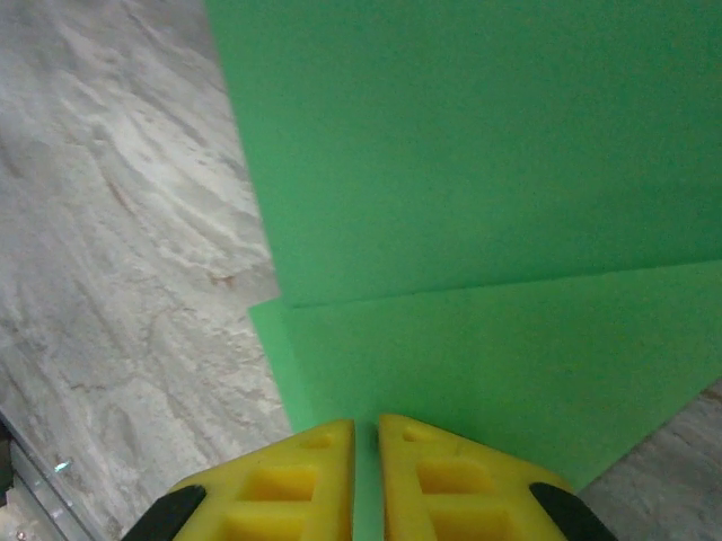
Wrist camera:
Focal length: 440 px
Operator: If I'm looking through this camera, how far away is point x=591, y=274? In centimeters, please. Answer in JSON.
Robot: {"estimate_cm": 7.3}
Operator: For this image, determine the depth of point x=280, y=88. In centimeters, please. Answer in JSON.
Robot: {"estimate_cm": 10.5}
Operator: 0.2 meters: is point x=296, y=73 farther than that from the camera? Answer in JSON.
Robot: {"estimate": false}
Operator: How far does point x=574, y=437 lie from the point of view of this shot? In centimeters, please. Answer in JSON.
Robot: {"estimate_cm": 7.9}
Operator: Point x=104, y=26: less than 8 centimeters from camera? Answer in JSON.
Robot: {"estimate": false}
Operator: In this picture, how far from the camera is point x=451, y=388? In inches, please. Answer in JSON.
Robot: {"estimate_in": 3.6}
